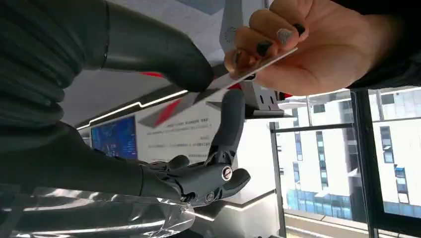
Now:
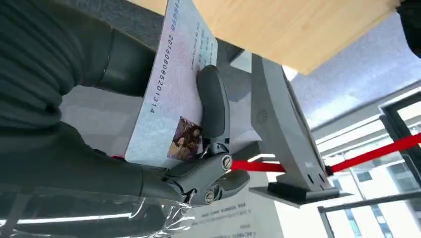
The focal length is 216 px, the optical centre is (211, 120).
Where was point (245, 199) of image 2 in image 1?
[207, 114]
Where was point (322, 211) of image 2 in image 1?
[273, 131]
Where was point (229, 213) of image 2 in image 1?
[192, 125]
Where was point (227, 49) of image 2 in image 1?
out of view
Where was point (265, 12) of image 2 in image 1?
out of view
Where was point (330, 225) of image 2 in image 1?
[276, 143]
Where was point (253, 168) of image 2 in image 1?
hidden
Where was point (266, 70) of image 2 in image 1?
out of view
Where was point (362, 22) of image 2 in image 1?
out of view
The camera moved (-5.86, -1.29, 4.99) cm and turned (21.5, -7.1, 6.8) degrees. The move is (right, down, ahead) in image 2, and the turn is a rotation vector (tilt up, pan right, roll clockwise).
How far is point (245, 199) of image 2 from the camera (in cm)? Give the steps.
Same point in image 1: (207, 114)
Lens distortion: small
With the camera's turn undone = (207, 114) rotated by (-21.5, 7.1, -6.8) degrees = (239, 197)
Parallax in x = 239 - 245 = -6 px, too small to triangulate
Estimated depth: about 338.8 cm
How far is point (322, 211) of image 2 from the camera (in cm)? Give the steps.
Same point in image 1: (273, 131)
Lens distortion: small
With the camera's turn undone = (273, 131) rotated by (-21.5, 7.1, -6.8) degrees = (317, 210)
Parallax in x = 317 - 322 = -5 px, too small to triangulate
Estimated depth: about 350.2 cm
